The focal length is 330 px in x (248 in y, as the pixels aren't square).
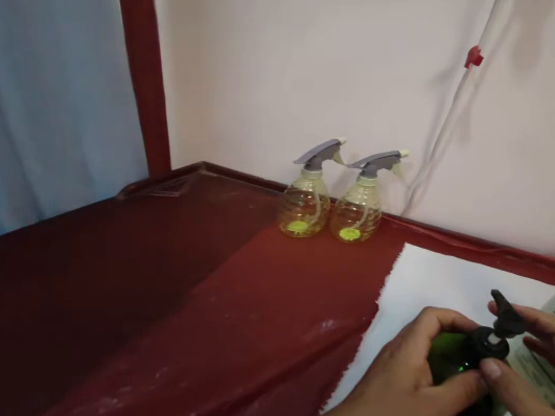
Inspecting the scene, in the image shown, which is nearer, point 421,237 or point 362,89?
point 362,89

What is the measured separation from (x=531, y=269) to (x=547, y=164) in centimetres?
23.0

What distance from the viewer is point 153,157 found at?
75.9 cm

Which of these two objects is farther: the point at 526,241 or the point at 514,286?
the point at 526,241

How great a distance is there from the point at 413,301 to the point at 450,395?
7.41 inches

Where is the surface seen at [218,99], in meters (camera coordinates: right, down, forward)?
(-0.098, -0.248, 0.609)

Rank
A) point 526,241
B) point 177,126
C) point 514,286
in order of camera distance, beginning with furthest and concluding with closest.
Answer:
point 177,126 > point 526,241 > point 514,286

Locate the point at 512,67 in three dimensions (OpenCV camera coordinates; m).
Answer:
(0.289, -0.235, 0.323)

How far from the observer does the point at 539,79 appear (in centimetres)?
31.6

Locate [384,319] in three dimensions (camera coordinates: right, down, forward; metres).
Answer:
(0.122, 0.168, 0.388)

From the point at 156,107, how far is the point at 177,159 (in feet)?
0.47

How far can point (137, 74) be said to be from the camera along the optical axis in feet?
2.12

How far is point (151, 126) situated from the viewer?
0.71 metres

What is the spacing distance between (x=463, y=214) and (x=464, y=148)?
155 mm

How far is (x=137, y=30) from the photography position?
1.936ft

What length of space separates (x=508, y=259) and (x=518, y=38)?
439 millimetres

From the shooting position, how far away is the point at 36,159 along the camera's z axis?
21.24 inches

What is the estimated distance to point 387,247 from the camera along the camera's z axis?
1.663 ft

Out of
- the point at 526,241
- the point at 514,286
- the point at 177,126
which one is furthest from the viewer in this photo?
the point at 177,126

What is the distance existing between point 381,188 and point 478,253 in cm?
21.3

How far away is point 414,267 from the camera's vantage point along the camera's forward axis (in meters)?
0.46

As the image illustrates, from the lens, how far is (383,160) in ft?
1.41
